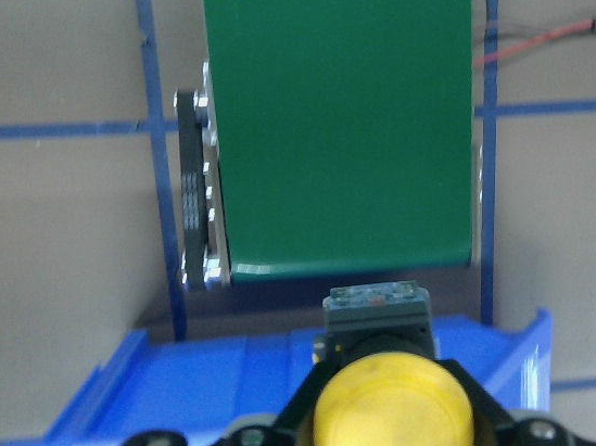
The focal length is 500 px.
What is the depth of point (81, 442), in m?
0.244
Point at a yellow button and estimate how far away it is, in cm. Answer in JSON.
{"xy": [392, 409], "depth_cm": 12.0}
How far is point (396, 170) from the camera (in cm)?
30.2
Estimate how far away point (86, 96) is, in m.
0.342
